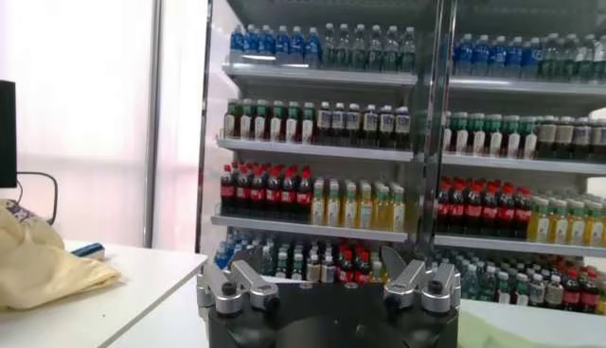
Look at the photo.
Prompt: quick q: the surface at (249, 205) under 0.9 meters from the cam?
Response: No.

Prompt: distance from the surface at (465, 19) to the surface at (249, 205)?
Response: About 1.40 meters.

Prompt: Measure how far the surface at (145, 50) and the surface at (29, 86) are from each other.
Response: About 0.74 meters.

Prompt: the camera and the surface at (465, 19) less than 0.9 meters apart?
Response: No.

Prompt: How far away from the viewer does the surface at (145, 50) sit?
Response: About 2.13 meters.

